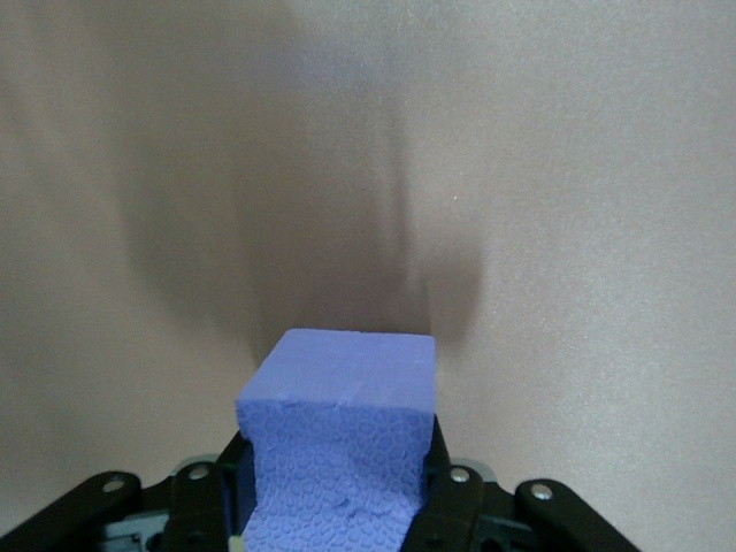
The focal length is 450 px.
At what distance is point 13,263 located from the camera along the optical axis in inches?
8.19

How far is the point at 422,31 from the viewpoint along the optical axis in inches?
6.07

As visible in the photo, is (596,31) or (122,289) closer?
(596,31)

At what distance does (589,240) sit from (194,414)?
18.8 centimetres

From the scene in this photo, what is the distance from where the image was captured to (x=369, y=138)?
166 mm

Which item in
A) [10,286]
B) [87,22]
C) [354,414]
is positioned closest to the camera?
[354,414]

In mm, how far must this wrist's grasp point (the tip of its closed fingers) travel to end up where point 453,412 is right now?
51

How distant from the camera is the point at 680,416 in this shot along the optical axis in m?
0.17

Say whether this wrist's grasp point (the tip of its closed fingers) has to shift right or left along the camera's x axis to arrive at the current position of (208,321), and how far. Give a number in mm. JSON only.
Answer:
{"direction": "left", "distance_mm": 62}

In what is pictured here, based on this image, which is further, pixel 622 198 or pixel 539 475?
pixel 539 475

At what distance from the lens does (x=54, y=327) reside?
21.3 centimetres

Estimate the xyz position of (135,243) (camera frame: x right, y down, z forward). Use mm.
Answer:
(-104, -16, 194)

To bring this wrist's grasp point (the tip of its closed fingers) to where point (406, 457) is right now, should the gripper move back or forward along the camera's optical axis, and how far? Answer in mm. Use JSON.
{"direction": "back", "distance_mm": 41}

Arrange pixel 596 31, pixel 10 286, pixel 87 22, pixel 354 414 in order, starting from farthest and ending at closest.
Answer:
pixel 10 286 > pixel 87 22 > pixel 596 31 > pixel 354 414

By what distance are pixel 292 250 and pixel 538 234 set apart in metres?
0.10

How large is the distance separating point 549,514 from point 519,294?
87mm

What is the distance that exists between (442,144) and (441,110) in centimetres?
1.2

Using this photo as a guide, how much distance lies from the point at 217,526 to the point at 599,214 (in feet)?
0.50

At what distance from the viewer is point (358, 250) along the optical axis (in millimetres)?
177

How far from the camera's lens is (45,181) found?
0.638ft

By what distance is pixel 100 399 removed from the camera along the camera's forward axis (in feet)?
0.72

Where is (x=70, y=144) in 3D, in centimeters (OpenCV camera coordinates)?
(-12.8, -5.8, 18.8)

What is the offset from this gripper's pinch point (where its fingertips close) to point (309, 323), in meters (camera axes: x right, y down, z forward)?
(-0.016, -0.044, 0.025)

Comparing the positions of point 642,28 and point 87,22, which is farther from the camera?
point 87,22

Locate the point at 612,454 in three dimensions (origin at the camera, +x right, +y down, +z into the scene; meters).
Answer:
(0.098, 0.071, 0.179)

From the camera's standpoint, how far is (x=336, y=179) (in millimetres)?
172

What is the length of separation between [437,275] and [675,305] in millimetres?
87
